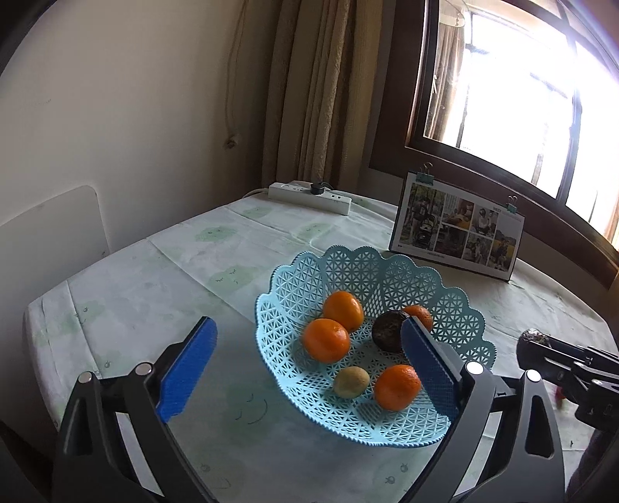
The range offset of point column 174, row 156 beyond point column 216, row 240 is 22.4 cm.
The range offset of point column 426, row 127 beyond the blue basket located at column 293, row 286 is 54.9 cm.
The range offset of point column 224, row 64 beyond point column 469, row 349 is 36.8 cm.
The range offset of point column 478, row 141 beyond point column 137, row 132 is 29.4 cm.
